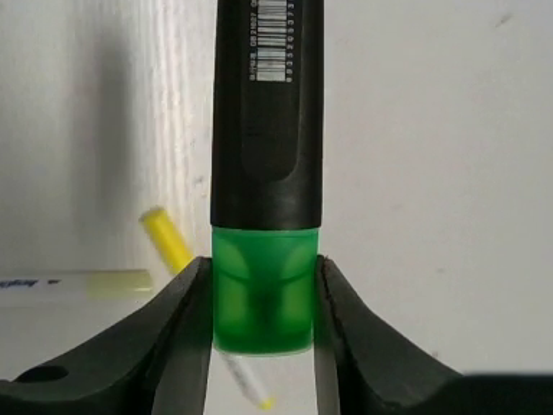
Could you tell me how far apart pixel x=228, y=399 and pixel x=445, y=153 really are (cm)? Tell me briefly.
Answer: Looks like 18.3 cm.
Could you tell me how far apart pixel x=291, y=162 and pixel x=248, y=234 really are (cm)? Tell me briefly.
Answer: Looks like 2.0 cm.
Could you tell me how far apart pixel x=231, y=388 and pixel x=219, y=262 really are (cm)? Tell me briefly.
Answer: Looks like 18.1 cm.
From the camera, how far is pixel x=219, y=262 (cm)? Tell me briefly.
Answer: About 13.8 cm from the camera.
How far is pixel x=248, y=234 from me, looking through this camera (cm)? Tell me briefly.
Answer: Close to 13.4 cm.
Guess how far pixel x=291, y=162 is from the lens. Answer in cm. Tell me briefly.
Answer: 13.3 cm.
